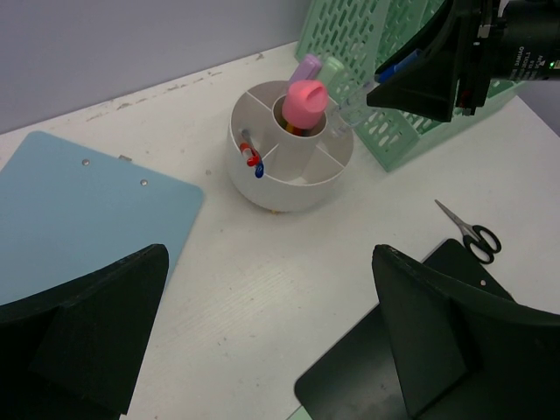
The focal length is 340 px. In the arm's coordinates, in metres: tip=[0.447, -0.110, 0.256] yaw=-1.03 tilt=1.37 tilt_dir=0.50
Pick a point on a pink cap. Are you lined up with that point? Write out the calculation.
Pink cap: at (306, 102)
Going straight down, the gripper lands at: (227, 335)
Offset right in the picture ≈ 0.051 m
Offset up in the picture ≈ 0.194 m
Picture right, in the arm's axes = (cos(yaw), sin(yaw)) = (cos(-1.03), sin(-1.03)) = (0.515, -0.857)
Picture up, in the arm's axes = (-sin(yaw), cos(yaw)) = (0.857, 0.515)
Move = offset right * picture right + offset up * picture up = 0.051 * (0.515, -0.857) + 0.194 * (0.857, 0.515) = (0.193, 0.056) m
Target = tip + move = (0.447, -0.110) + (0.193, 0.056) = (0.640, -0.054) m
Length of the move = sqrt(0.193^2 + 0.056^2) = 0.201 m
Lined up (within 0.02 m)? 0.201 >= 0.02, so no
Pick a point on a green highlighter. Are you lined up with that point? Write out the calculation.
Green highlighter: at (333, 67)
Going straight down, the gripper lands at: (227, 335)
Offset right in the picture ≈ 0.090 m
Offset up in the picture ≈ 0.272 m
Picture right, in the arm's axes = (cos(yaw), sin(yaw)) = (cos(-1.03), sin(-1.03)) = (0.515, -0.857)
Picture up, in the arm's axes = (-sin(yaw), cos(yaw)) = (0.857, 0.515)
Move = offset right * picture right + offset up * picture up = 0.090 * (0.515, -0.857) + 0.272 * (0.857, 0.515) = (0.279, 0.063) m
Target = tip + move = (0.447, -0.110) + (0.279, 0.063) = (0.726, -0.047) m
Length of the move = sqrt(0.279^2 + 0.063^2) = 0.286 m
Lined up (within 0.02 m)? 0.286 >= 0.02, so no
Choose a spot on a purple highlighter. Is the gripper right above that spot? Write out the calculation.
Purple highlighter: at (310, 66)
Going straight down, the gripper lands at: (227, 335)
Offset right in the picture ≈ 0.064 m
Offset up in the picture ≈ 0.276 m
Picture right, in the arm's axes = (cos(yaw), sin(yaw)) = (cos(-1.03), sin(-1.03)) = (0.515, -0.857)
Picture up, in the arm's axes = (-sin(yaw), cos(yaw)) = (0.857, 0.515)
Move = offset right * picture right + offset up * picture up = 0.064 * (0.515, -0.857) + 0.276 * (0.857, 0.515) = (0.269, 0.087) m
Target = tip + move = (0.447, -0.110) + (0.269, 0.087) = (0.716, -0.023) m
Length of the move = sqrt(0.269^2 + 0.087^2) = 0.283 m
Lined up (within 0.02 m)? 0.283 >= 0.02, so no
